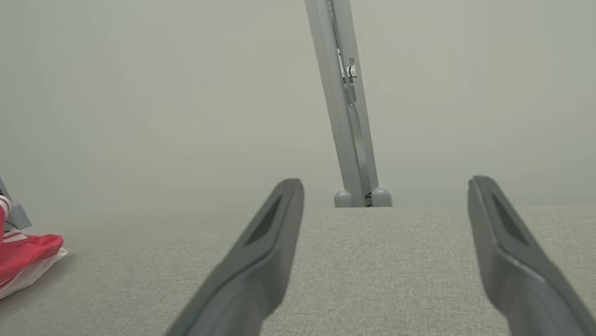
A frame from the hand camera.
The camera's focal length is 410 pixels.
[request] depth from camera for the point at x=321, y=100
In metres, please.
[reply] It's about 0.754 metres away.
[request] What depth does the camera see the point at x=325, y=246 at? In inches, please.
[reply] Roughly 16.3 inches from the viewpoint.
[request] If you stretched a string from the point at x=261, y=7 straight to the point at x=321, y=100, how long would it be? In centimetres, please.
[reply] Close to 19.0 centimetres.
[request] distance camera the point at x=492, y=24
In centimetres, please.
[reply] About 58.3 centimetres.
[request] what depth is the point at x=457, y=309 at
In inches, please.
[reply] Roughly 11.3 inches.
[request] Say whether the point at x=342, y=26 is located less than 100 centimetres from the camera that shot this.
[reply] Yes
